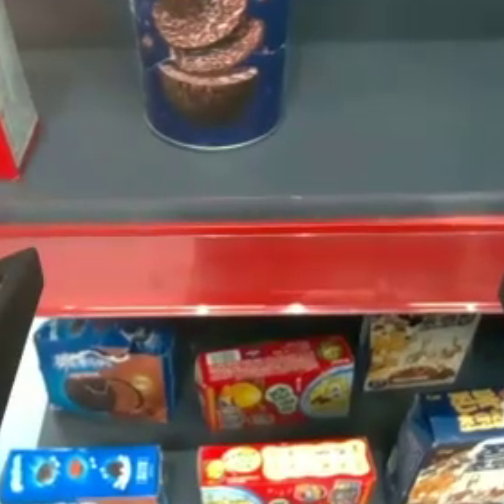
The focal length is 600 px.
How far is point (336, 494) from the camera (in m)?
0.541
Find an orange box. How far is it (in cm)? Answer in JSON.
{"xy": [282, 483], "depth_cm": 52.9}
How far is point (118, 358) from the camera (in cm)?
61.8
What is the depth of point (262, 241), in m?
0.248
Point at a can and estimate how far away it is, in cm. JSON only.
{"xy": [210, 18], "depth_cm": 23.8}
